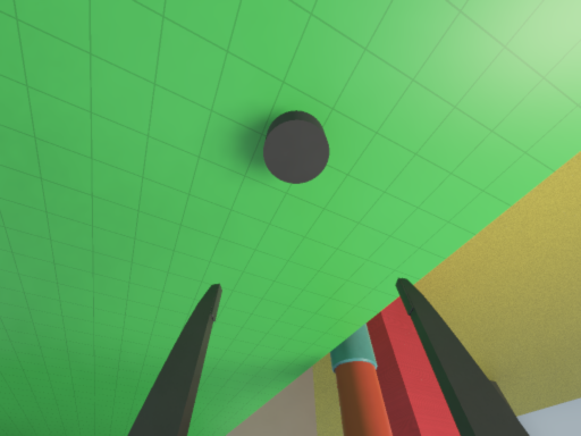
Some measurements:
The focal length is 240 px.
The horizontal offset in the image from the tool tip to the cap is 0.5 cm left.
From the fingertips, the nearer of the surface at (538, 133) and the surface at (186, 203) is the surface at (186, 203).
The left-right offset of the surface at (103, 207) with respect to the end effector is 21.8 cm left.
